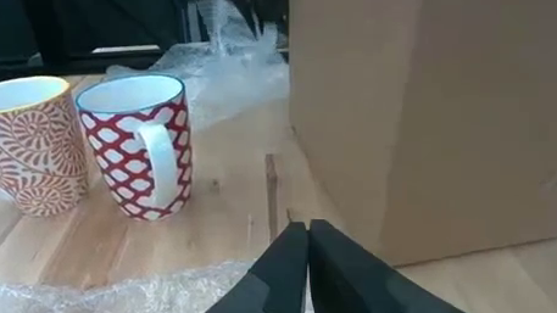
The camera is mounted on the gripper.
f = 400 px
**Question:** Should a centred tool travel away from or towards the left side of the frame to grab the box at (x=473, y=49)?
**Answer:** Away from.

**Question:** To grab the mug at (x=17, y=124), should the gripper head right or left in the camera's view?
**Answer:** Left.

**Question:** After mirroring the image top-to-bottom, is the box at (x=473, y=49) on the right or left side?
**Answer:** Right.

